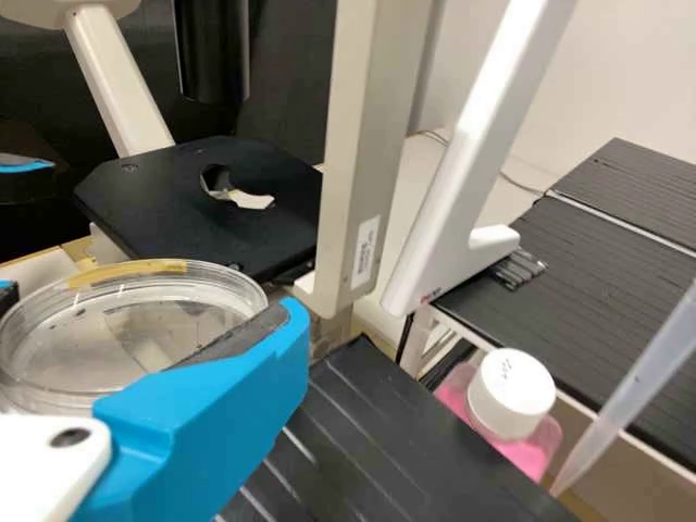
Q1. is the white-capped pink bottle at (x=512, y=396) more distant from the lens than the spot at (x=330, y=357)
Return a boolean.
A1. false

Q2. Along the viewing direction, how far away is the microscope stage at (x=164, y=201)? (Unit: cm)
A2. about 37.9 cm

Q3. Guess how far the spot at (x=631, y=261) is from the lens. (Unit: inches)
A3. about 17.4 in

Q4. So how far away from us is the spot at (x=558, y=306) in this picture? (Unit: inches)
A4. about 14.6 in

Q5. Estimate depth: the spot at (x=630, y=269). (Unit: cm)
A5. about 43.3 cm

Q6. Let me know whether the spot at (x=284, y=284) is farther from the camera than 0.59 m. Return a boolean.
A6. false

